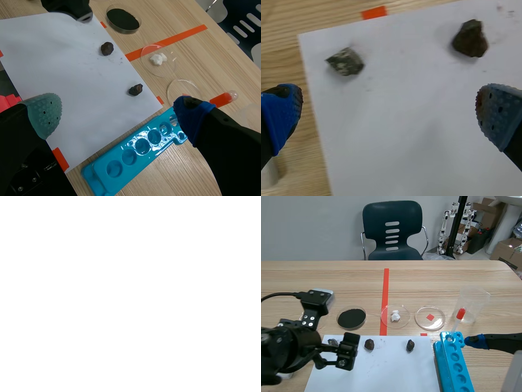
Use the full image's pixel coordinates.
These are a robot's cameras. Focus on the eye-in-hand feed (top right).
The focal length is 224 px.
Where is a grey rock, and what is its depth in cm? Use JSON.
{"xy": [344, 61], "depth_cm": 15.9}
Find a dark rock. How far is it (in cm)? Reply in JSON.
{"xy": [469, 39], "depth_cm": 16.1}
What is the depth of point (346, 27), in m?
0.180
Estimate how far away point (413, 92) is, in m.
0.182
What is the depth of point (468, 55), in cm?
17.0
